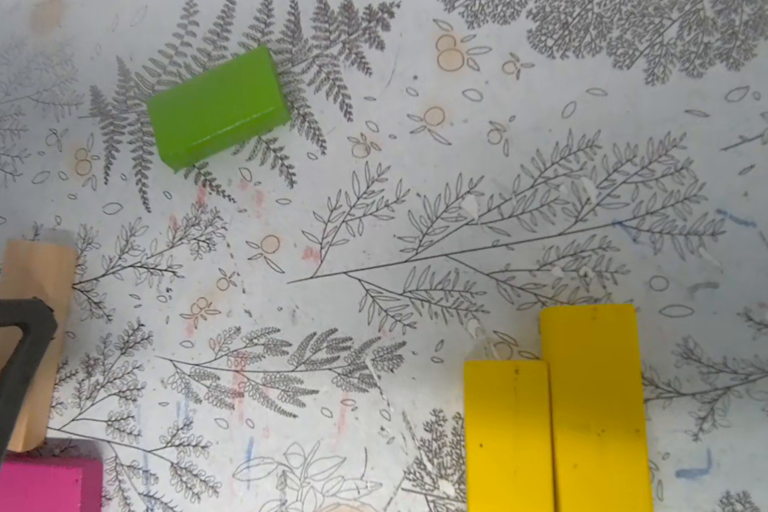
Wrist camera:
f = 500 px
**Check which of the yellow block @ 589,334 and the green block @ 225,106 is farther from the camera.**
green block

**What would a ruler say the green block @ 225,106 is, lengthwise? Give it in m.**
0.061

